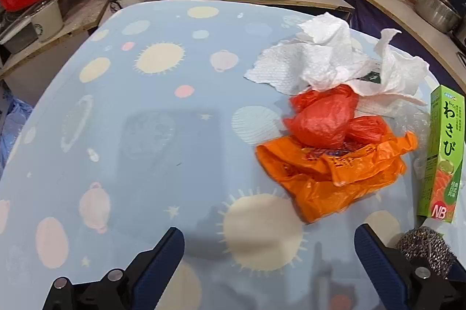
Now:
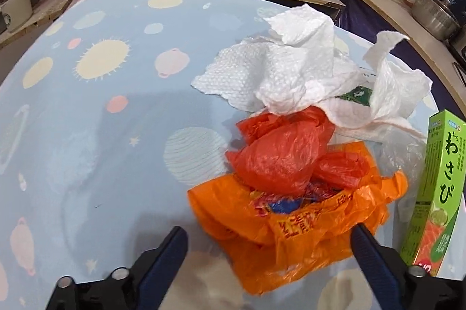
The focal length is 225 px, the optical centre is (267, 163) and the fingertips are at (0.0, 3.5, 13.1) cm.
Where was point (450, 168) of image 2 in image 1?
[450, 128]
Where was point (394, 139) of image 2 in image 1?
[404, 112]
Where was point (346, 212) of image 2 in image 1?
[373, 161]
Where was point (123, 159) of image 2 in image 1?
[196, 130]
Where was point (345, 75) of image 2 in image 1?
[362, 62]
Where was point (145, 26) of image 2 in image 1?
[192, 33]
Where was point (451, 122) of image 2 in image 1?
[447, 94]
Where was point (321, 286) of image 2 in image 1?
[362, 219]
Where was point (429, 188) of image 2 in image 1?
[435, 145]
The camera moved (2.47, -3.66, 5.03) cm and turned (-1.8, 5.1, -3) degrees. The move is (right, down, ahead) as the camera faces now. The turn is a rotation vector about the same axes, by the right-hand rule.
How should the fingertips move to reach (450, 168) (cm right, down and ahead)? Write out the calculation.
In image 1: (450, 128)
Lens distortion: too large to triangulate
Depth by eye ≈ 14.2 cm
Right of the camera ≈ 15.3 cm
Down from the camera ≈ 0.5 cm
Offset = (right, down, depth) − fingertips = (15.3, 0.5, 14.2) − (0.0, 3.5, 13.1) = (15.3, -3.0, 1.1) cm
If I closed now, would that point be between the fingertips? no
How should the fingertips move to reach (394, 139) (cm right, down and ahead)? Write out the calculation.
In image 1: (404, 112)
Lens distortion: too large to triangulate
Depth by eye ≈ 18.2 cm
Right of the camera ≈ 11.6 cm
Down from the camera ≈ -2.2 cm
Offset = (right, down, depth) − fingertips = (11.6, -2.2, 18.2) − (0.0, 3.5, 13.1) = (11.6, -5.7, 5.1) cm
If I closed now, would that point be between the fingertips? no
